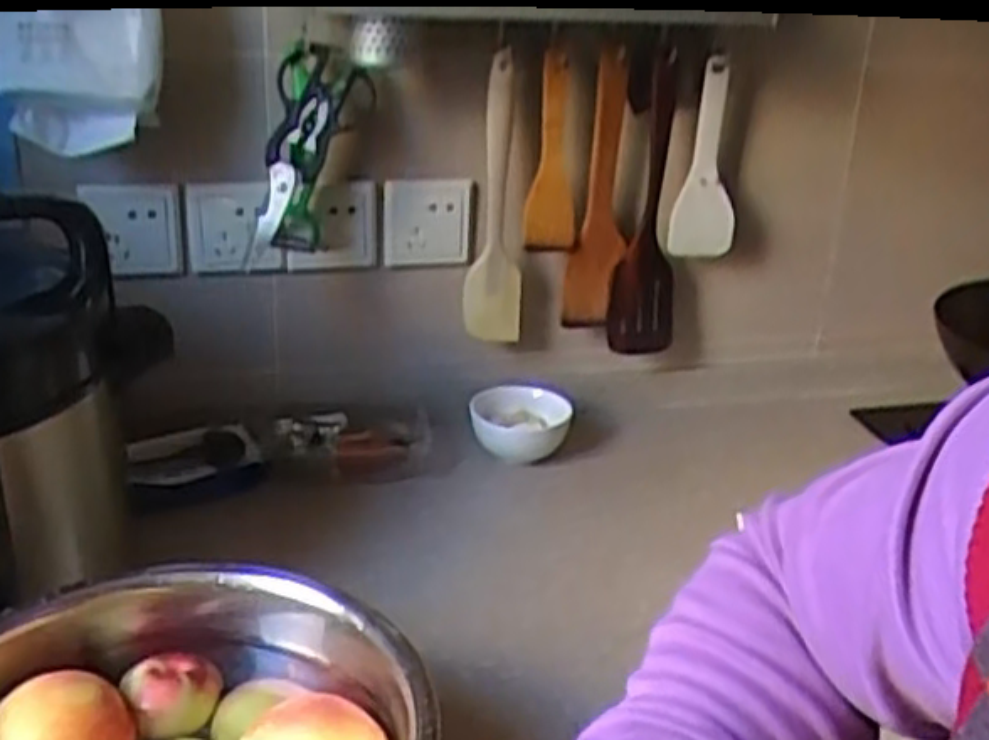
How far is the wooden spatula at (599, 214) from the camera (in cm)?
101.8
